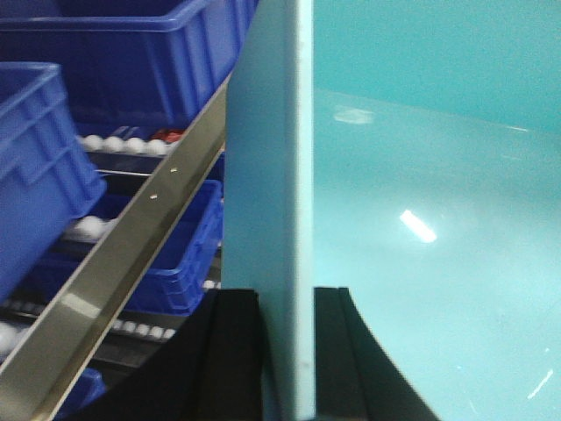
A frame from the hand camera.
Input: please estimate depth for the shelf rail seen at (x=132, y=238)
In metres, please. Use a full sentence.
Output: From the viewpoint of this photo, the shelf rail seen at (x=132, y=238) is 0.51 meters away.
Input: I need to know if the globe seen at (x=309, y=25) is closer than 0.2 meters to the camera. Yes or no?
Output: I can't answer that: there isn't a globe in the photo.
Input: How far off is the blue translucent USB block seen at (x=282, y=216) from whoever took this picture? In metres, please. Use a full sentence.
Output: I'd need a view that shows the blue translucent USB block, and this one doesn't.
